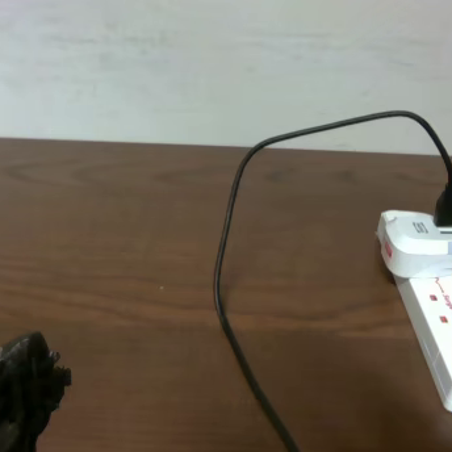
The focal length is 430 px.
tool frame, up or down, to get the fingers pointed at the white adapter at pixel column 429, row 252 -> down
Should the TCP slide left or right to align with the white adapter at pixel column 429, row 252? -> right
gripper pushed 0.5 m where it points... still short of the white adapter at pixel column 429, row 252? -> no
